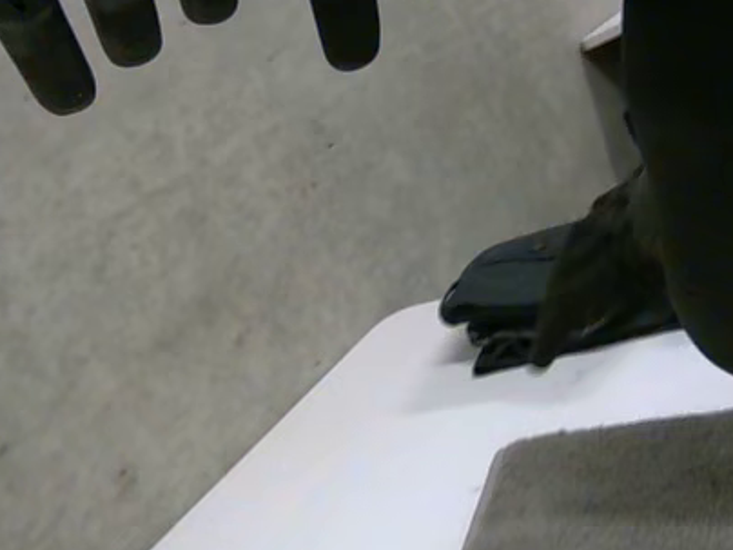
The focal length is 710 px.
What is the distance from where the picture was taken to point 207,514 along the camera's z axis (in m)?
0.689

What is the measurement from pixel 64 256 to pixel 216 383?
0.215 meters

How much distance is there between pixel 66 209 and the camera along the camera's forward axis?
671 mm

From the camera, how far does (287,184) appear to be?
2.954ft

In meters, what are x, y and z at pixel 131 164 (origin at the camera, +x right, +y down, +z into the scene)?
(-0.245, -0.115, 0.732)

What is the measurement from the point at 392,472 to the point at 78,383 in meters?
0.305

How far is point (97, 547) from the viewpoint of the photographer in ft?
2.136

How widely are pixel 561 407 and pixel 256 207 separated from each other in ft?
1.482

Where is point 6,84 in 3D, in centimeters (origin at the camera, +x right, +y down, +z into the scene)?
(-33.0, -17.5, 63.8)

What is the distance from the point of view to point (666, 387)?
0.522 m

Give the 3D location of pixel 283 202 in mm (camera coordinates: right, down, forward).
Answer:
(-104, -91, 893)

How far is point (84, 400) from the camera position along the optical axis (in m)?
0.662

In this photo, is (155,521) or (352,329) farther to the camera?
(352,329)

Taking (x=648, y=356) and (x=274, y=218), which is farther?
(x=274, y=218)

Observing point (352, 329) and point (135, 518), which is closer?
point (135, 518)

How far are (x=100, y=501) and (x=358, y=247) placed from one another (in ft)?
1.569

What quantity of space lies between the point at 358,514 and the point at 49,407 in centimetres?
29.9

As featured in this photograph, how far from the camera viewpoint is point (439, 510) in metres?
0.515

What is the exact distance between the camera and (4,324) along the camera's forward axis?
24.29 inches

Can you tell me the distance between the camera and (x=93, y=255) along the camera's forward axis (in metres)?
0.687

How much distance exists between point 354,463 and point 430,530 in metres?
0.155
